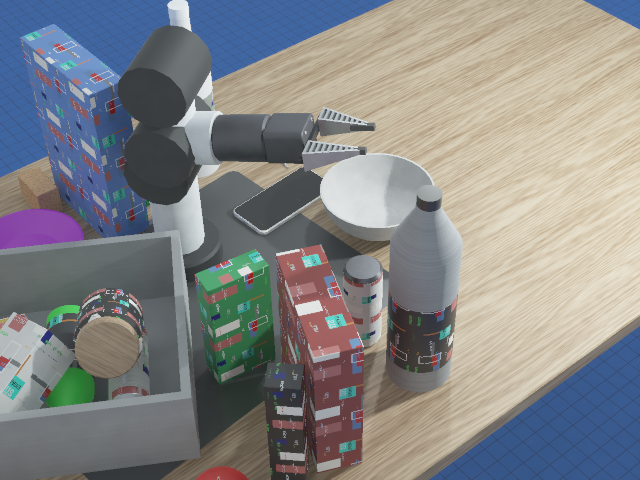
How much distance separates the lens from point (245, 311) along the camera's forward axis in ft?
4.573

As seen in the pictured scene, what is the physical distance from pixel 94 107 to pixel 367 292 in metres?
0.443

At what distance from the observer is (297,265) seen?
4.292ft

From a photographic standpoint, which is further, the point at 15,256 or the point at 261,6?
the point at 261,6

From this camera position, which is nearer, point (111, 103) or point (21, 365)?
point (21, 365)

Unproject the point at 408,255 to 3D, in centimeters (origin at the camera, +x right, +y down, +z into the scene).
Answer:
(10.5, 1.8, 128.7)

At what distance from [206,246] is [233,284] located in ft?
0.872

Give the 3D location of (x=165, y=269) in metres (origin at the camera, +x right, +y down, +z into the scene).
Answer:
(-0.219, 0.042, 1.538)

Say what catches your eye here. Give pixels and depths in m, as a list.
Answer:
- box (236, 315): 1.389 m

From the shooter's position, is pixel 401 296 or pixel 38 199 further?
pixel 38 199

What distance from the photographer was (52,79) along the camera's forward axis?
1.525m

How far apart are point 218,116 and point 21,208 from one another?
18.24 inches

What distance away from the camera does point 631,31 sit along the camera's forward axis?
6.803 feet

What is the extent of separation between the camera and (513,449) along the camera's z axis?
2.339 m

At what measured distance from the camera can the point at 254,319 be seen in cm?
141.3

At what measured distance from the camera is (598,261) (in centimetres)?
161.7

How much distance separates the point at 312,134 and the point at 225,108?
53.1 cm

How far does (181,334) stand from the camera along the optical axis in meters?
1.364
